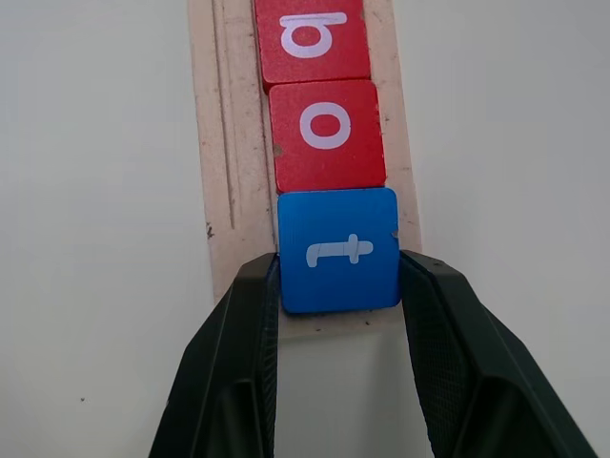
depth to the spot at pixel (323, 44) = 11 cm
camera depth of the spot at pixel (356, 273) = 9 cm
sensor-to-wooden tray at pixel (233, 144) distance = 12 cm
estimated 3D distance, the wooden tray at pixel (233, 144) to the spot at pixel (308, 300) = 6 cm
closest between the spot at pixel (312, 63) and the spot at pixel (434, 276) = the spot at pixel (434, 276)
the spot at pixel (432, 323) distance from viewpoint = 7 cm
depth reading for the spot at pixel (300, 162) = 11 cm
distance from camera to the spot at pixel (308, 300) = 9 cm
